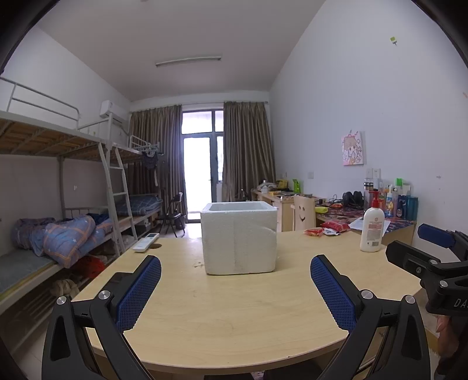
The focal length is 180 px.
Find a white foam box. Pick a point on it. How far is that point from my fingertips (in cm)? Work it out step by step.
Where the fingertips would meet: pixel (235, 250), depth ≈ 13.1 cm
White foam box: pixel (240, 239), depth ≈ 40.5 cm
Forward = object depth − fingertip depth = 40.5 − 13.1 = 27.4 cm
Right of the fingertips ≈ 1.2 cm
Down from the fingertips ≈ 4.7 cm
Straight-line distance = √(forward² + right² + down²) = √(27.4² + 1.2² + 4.7²) = 27.8 cm
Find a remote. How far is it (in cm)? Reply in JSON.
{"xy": [146, 241], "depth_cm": 60.8}
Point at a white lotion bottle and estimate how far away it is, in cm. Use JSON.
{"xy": [372, 230], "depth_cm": 44.6}
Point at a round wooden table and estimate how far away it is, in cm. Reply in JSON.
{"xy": [234, 315], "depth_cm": 27.4}
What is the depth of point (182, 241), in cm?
68.1
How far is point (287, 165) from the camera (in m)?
3.125
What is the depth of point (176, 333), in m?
0.221
